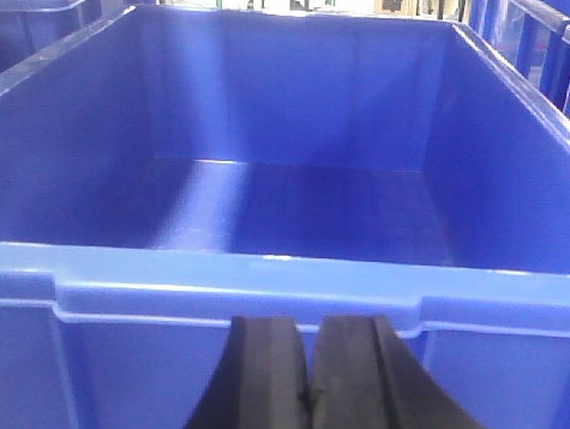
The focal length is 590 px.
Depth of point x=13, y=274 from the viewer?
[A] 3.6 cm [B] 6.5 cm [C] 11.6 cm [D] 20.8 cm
D

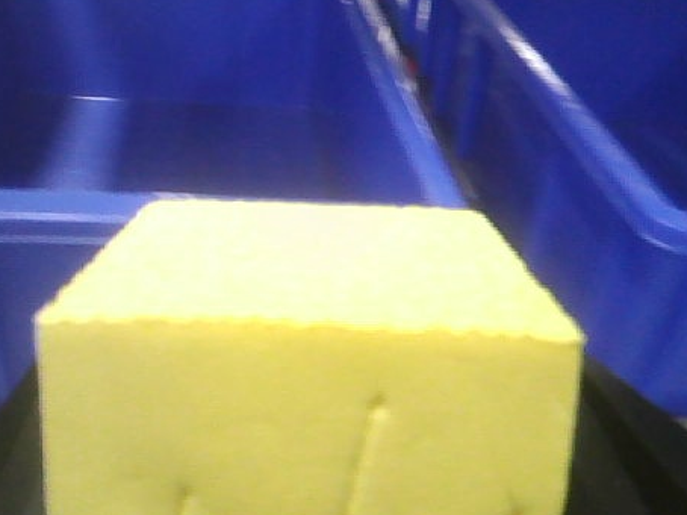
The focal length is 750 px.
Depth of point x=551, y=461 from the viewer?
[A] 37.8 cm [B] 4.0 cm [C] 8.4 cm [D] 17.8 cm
C

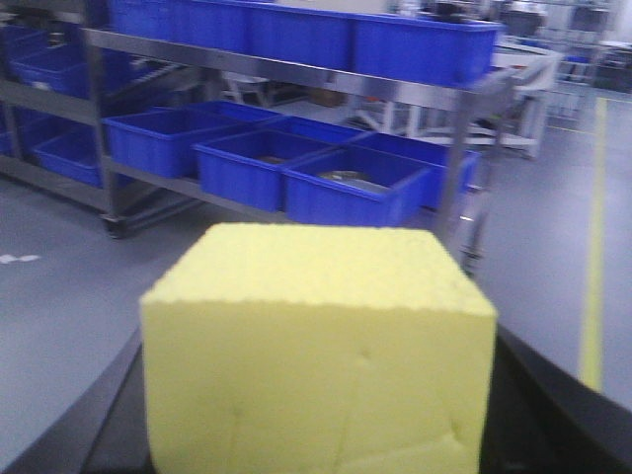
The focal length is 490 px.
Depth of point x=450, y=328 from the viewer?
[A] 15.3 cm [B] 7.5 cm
B

